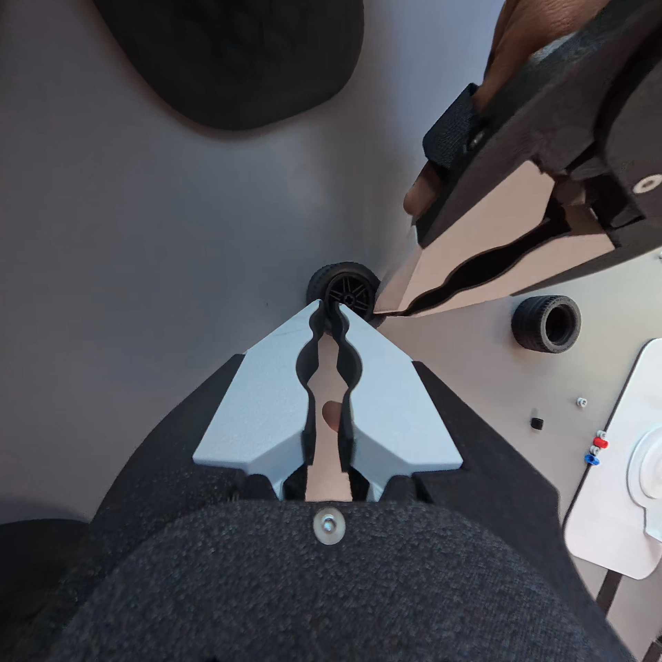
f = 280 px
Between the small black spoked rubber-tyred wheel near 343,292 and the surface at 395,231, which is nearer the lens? the small black spoked rubber-tyred wheel near 343,292
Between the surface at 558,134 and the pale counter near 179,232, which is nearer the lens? the surface at 558,134
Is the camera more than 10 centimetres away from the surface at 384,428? nope
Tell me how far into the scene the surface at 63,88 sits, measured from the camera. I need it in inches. around 5 inches
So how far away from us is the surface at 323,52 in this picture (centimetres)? around 15 centimetres
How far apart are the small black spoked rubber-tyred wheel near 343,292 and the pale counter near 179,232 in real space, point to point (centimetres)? around 9 centimetres
